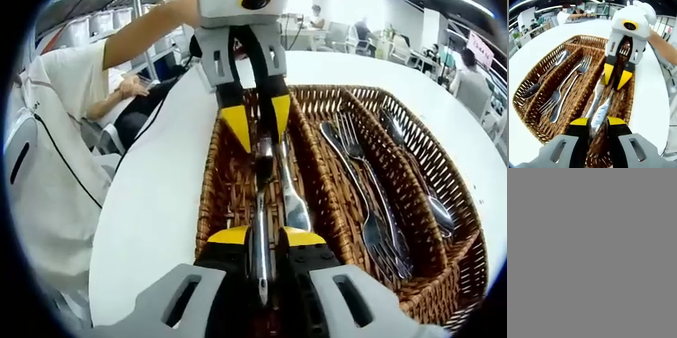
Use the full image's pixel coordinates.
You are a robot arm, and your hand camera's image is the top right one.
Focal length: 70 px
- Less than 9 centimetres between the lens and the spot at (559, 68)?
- no
